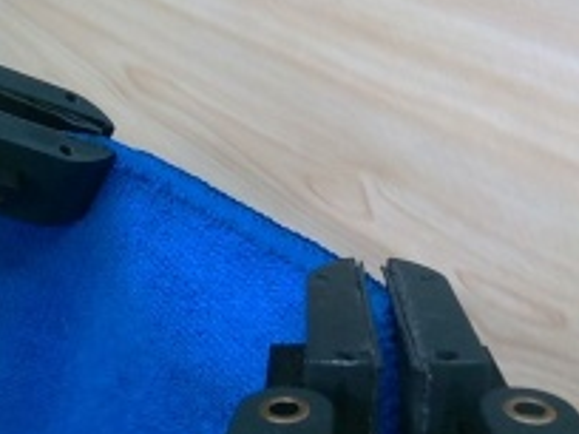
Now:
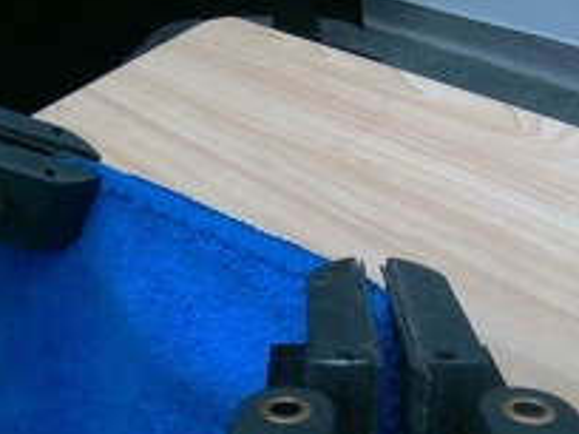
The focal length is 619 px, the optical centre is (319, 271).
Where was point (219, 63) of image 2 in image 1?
out of view
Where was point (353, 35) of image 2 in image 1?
out of view
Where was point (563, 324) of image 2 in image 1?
out of view
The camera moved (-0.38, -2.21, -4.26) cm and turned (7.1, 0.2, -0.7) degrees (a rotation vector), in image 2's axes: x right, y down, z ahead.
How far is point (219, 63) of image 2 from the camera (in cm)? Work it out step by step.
Match in image 1: out of view, so can't triangulate
Depth ≈ 45.2 cm
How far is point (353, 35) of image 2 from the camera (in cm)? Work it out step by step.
Match in image 1: out of view, so can't triangulate
Depth ≈ 165.4 cm
